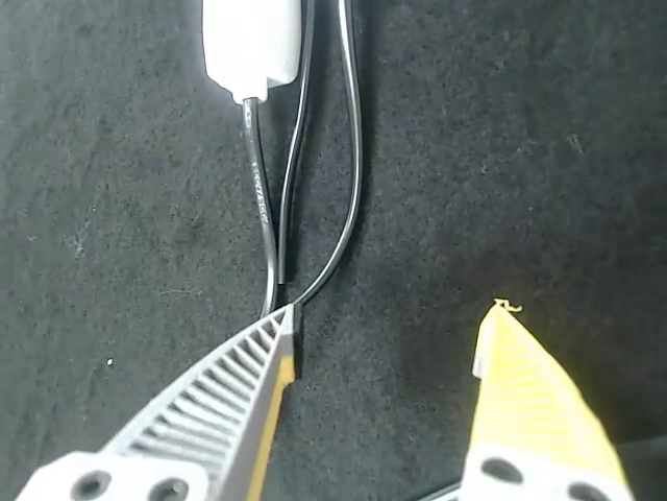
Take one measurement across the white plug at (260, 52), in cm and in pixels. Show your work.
Actual size ~ 3.2 cm
Endpoints: (204, 52), (299, 52)
Size in pixels = 299 - 204 = 95 px
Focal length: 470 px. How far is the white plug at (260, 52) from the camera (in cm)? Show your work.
Depth = focal length * actual size / size in pixels = 470 * 3.2 / 95 = 15.8 cm
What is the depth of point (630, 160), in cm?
12.1
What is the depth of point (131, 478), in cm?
7.3
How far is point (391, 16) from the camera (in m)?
0.15
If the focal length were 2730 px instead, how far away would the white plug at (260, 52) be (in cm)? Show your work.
Depth = focal length * actual size / size in pixels = 2730 * 3.2 / 95 = 92.0 cm
